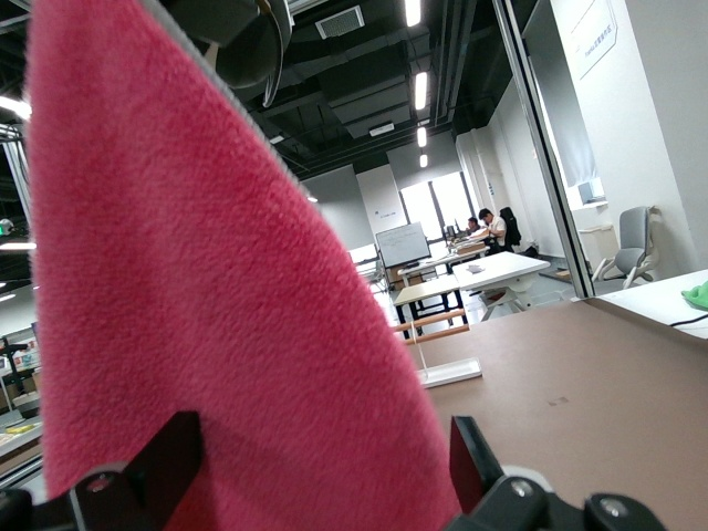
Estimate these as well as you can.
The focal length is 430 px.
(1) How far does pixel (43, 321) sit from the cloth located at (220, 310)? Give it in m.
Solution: 0.056 metres
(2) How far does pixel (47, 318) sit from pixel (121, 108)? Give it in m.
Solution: 0.073 metres
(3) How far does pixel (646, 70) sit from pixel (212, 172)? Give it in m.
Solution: 2.765 metres
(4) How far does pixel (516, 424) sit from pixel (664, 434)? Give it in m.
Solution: 0.186 metres
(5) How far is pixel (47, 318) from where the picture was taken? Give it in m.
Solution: Somewhere near 0.137 metres.
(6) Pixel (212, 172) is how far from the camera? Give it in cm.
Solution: Its depth is about 14.2 centimetres.
